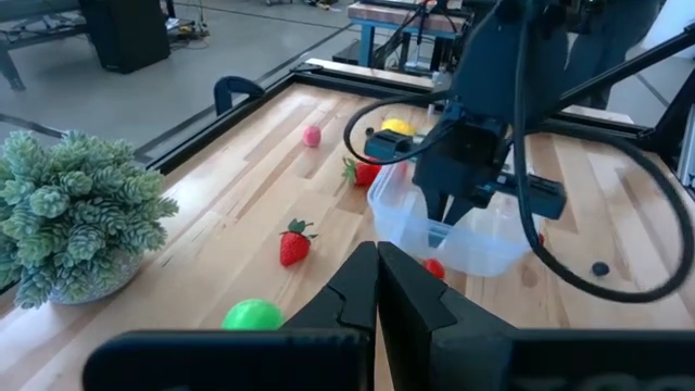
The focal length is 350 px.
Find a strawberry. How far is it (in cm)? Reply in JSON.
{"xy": [295, 243], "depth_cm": 36.6}
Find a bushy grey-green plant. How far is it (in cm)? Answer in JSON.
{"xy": [83, 205], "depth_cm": 25.7}
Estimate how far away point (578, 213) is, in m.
0.47
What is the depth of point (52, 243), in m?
0.24
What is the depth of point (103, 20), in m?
2.87
